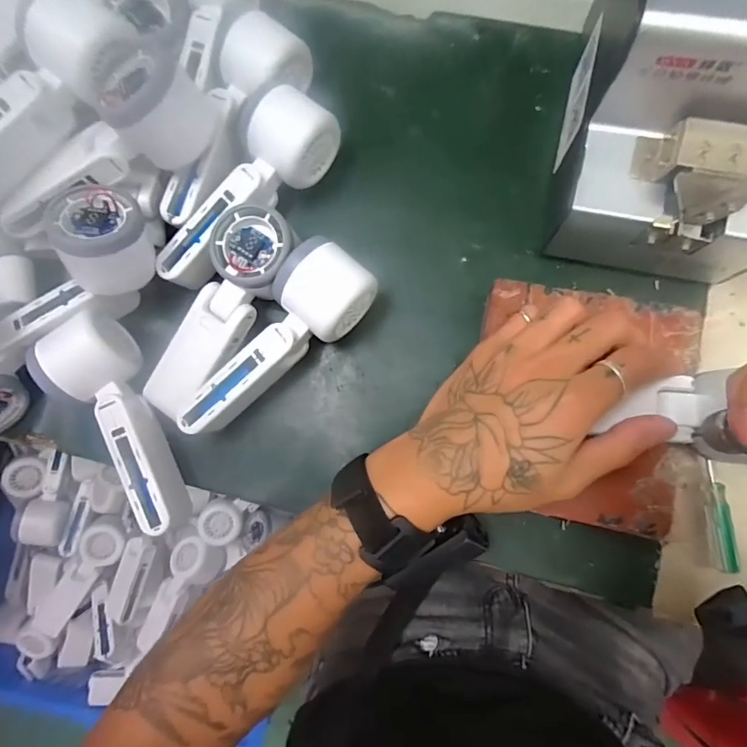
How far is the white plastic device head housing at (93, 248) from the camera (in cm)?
32.4
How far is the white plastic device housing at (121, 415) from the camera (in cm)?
33.3
